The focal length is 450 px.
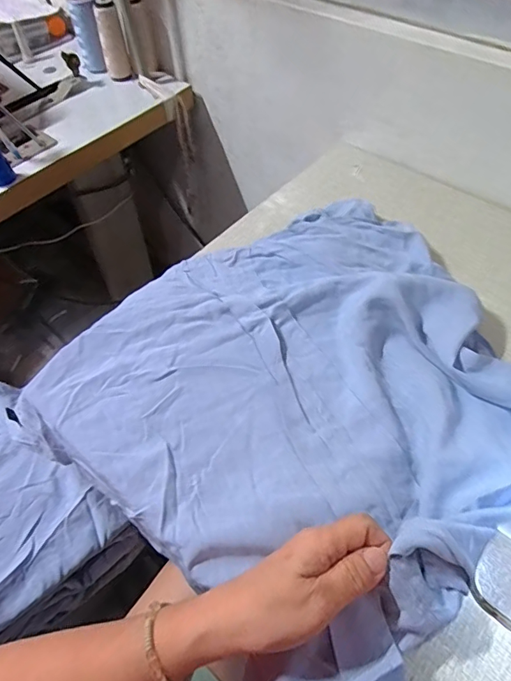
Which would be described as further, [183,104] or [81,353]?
[183,104]

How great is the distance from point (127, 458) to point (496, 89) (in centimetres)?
53.8

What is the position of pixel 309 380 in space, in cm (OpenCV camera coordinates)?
(5.0, 3.7, 42.5)

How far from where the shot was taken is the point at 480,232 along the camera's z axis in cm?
54.5

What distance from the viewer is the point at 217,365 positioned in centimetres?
43.7

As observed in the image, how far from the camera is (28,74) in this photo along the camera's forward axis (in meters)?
0.840

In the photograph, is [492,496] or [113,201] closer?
[492,496]

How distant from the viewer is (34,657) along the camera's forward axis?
0.294 metres

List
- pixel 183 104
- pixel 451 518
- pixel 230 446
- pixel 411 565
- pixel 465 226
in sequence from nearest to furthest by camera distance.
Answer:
1. pixel 411 565
2. pixel 451 518
3. pixel 230 446
4. pixel 465 226
5. pixel 183 104

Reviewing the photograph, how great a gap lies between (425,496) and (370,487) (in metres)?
0.040

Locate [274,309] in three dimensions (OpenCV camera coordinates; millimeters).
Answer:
(19, -32, 460)

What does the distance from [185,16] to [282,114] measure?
0.232 meters

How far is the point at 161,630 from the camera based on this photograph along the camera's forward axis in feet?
0.933

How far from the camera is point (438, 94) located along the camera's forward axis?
1.732 ft

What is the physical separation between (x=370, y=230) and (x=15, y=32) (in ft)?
2.510

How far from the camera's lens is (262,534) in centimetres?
33.8

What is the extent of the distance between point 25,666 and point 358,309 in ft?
1.220

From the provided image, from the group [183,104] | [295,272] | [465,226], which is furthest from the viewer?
[183,104]

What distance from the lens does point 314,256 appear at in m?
0.489

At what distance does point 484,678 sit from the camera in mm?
302

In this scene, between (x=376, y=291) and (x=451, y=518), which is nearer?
(x=451, y=518)

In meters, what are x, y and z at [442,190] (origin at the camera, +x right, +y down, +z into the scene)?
(0.244, -0.197, 0.586)

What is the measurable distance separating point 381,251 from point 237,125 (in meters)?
0.434
